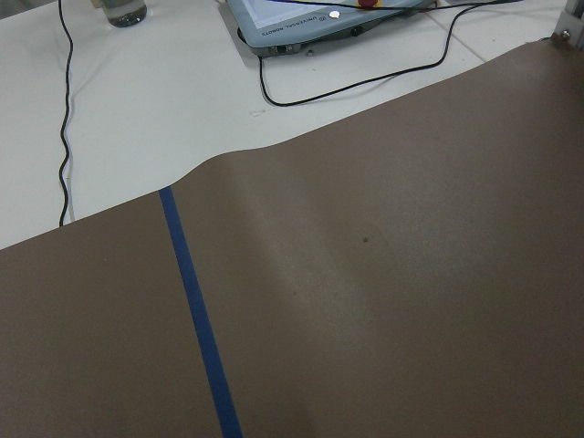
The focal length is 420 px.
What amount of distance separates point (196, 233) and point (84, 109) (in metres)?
0.398

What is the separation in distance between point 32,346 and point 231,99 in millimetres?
390

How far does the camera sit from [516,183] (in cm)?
30.0

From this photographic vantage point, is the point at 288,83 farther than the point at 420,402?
Yes

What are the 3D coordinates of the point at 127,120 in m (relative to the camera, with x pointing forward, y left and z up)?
(0.572, 0.223, 0.136)

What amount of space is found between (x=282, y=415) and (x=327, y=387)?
0.095 feet

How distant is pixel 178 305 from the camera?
0.926 feet

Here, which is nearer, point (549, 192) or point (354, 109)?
point (549, 192)

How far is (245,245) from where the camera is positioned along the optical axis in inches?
11.88

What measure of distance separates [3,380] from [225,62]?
0.489m

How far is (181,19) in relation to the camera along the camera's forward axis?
2.322 feet

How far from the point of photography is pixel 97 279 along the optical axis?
0.304 metres

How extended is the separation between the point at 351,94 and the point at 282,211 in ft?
0.935

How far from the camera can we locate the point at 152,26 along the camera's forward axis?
70.9 cm

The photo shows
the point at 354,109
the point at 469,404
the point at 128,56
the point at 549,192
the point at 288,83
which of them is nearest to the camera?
the point at 469,404

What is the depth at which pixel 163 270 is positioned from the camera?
30.0cm

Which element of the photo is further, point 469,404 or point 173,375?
point 173,375

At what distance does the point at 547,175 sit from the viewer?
300 mm

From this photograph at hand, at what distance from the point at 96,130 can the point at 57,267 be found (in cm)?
31.3

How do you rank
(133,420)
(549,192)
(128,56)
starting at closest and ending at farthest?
(133,420) → (549,192) → (128,56)

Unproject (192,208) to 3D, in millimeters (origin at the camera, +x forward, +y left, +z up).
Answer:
(329, 78, 10)

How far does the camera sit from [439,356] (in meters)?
0.240

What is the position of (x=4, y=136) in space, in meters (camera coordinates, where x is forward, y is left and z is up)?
(0.591, 0.403, 0.119)
